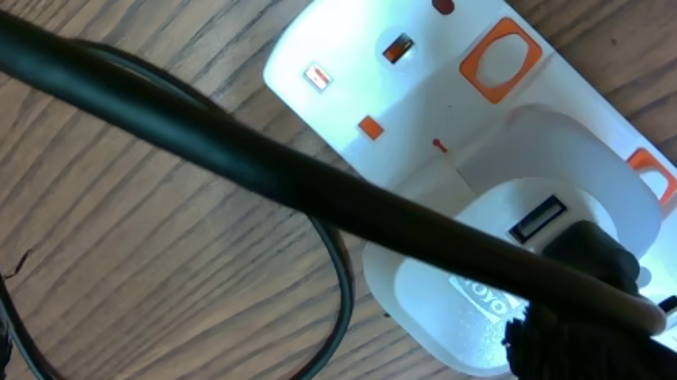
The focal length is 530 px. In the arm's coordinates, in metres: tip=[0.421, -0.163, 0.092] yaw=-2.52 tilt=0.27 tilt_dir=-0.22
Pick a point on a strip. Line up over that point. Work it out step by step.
Strip: at (406, 23)
Going straight down, the gripper lands at: (322, 156)
Gap right in the picture ≈ 0.025 m
Gap up in the picture ≈ 0.049 m
Picture right, in the arm's axes = (cos(yaw), sin(yaw)) = (cos(-2.52), sin(-2.52)) = (-0.813, -0.582)
Picture up, in the arm's axes = (-sin(yaw), cos(yaw)) = (0.582, -0.813)
Move = gap right × picture right + gap up × picture up = 0.025 × (-0.813, -0.582) + 0.049 × (0.582, -0.813) = (0.008, -0.054) m
New position = tip + move = (0.421, -0.163) + (0.008, -0.054) = (0.429, -0.217) m
Length of the move = √(0.008² + (-0.054)²) = 0.055 m
Already lined up (within 0.02 m)? 0.055 ≥ 0.02, so no
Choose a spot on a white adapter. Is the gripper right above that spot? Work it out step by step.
White adapter: at (502, 211)
Going straight down, the gripper lands at: (322, 156)
Gap right in the picture ≈ 0.047 m
Gap up in the picture ≈ 0.007 m (measured parallel to the ground, though from here the point appears below the landing spot)
Picture right, in the arm's axes = (cos(yaw), sin(yaw)) = (cos(-2.52), sin(-2.52)) = (-0.813, -0.582)
Picture up, in the arm's axes = (-sin(yaw), cos(yaw)) = (0.582, -0.813)
Move = gap right × picture right + gap up × picture up = 0.047 × (-0.813, -0.582) + 0.007 × (0.582, -0.813) = (-0.034, -0.033) m
New position = tip + move = (0.421, -0.163) + (-0.034, -0.033) = (0.387, -0.196) m
Length of the move = √((-0.034)² + (-0.033)²) = 0.047 m
Lined up (within 0.02 m)? 0.047 ≥ 0.02, so no
